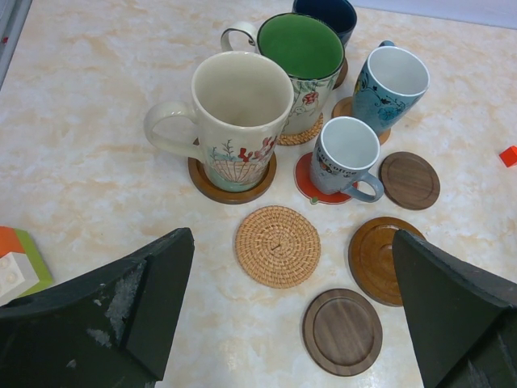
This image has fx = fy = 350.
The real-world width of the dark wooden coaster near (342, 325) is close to 9.0 centimeters.
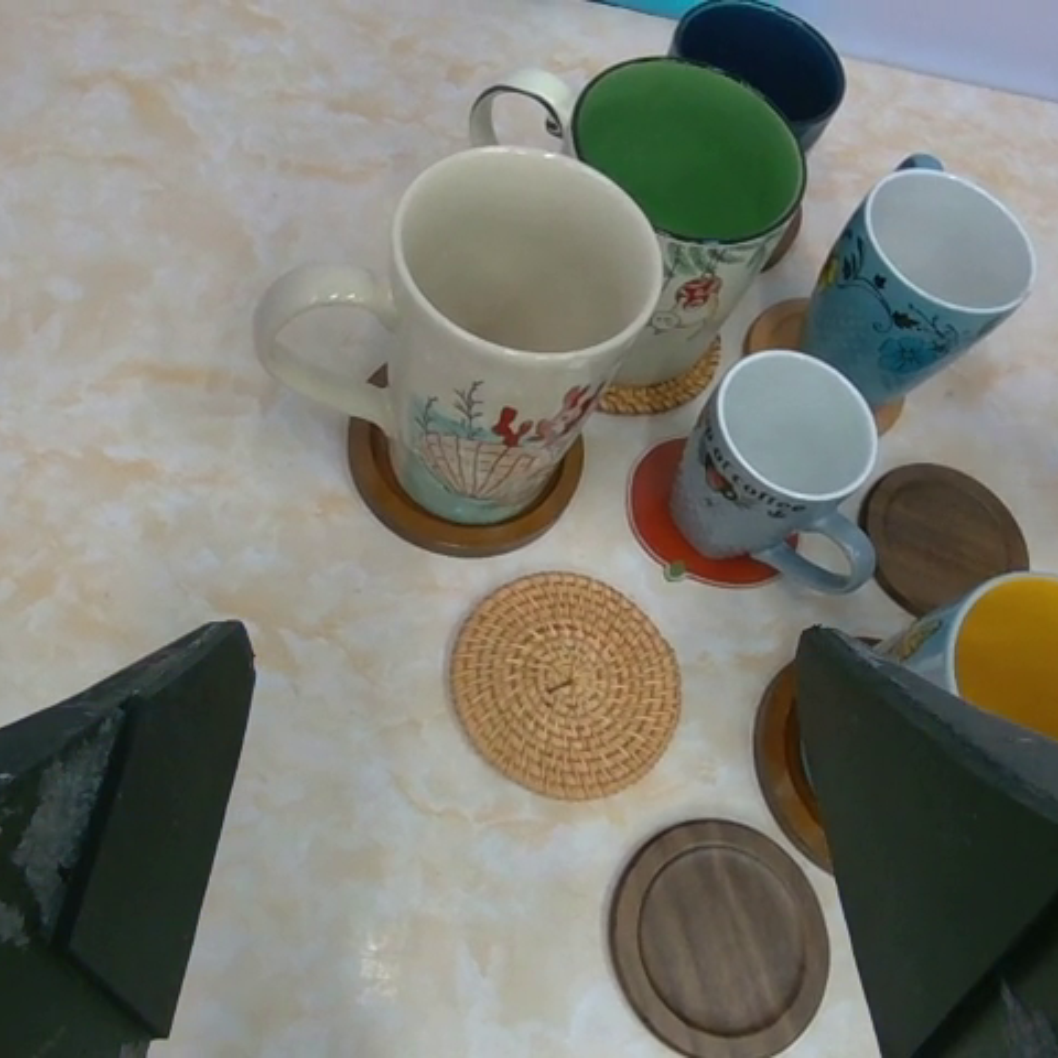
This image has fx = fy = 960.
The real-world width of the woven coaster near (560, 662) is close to 9.8 centimeters.
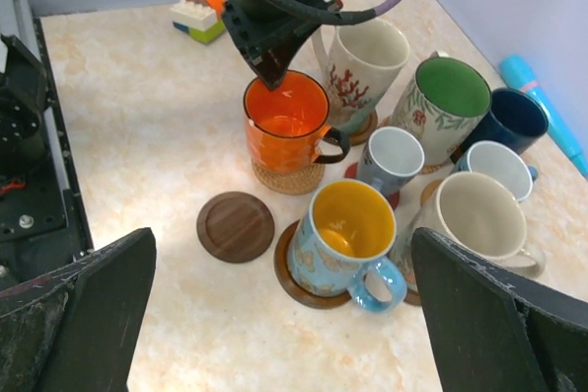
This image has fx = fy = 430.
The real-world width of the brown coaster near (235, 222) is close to 8.9 centimeters.
